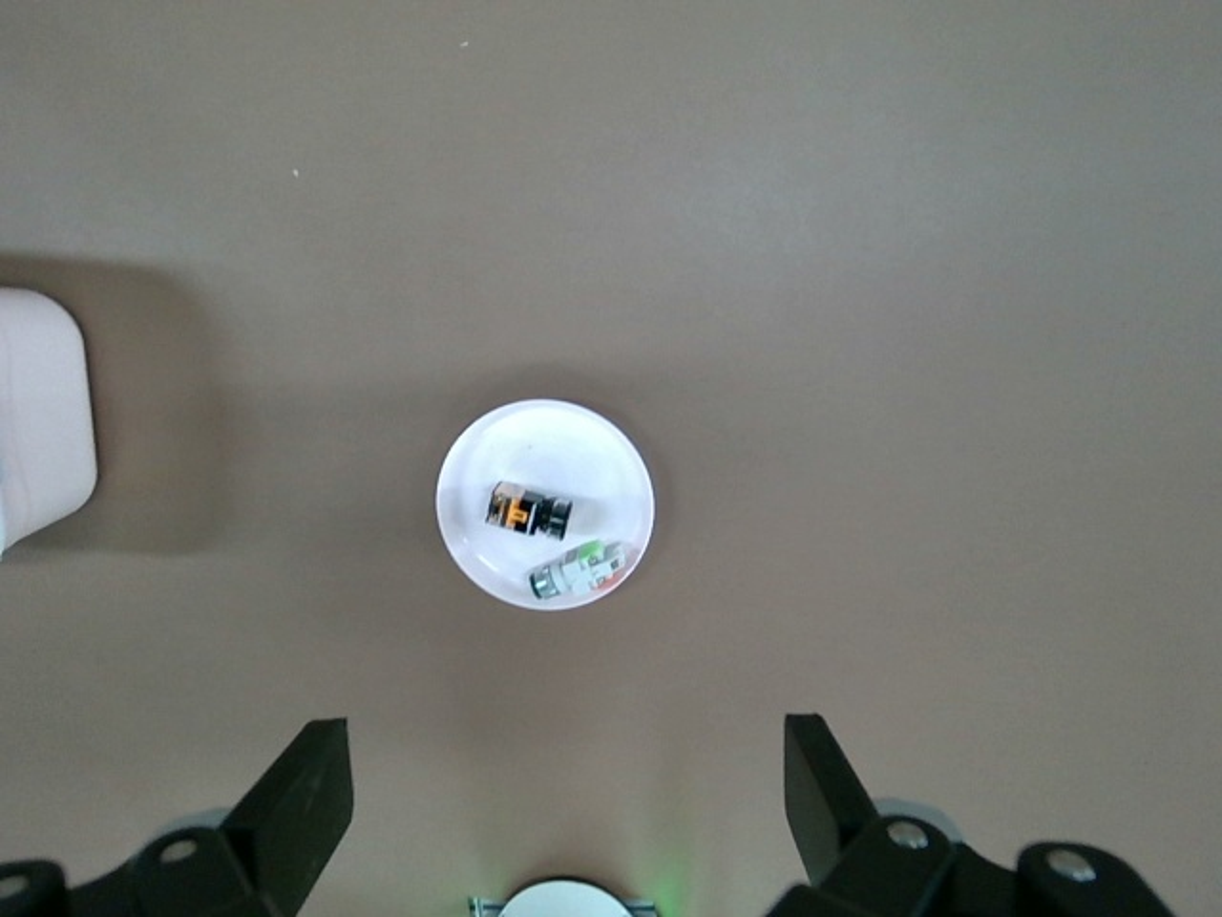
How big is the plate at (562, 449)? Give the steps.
Actual size ≈ 18.3 cm
Edges: (469, 428), (623, 582)
Apparent size = sqrt((623 - 469)^2 + (582 - 428)^2) = 218 px
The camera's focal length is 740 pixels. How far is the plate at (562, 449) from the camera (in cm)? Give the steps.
Distance = focal length * actual size / apparent size = 740 * 18.3 / 218 = 62.1 cm
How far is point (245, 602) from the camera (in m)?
0.678
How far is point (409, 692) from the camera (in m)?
0.692
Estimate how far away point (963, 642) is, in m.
0.651
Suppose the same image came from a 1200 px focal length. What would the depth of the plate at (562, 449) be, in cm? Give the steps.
Distance = focal length * actual size / apparent size = 1200 * 18.3 / 218 = 100.7 cm
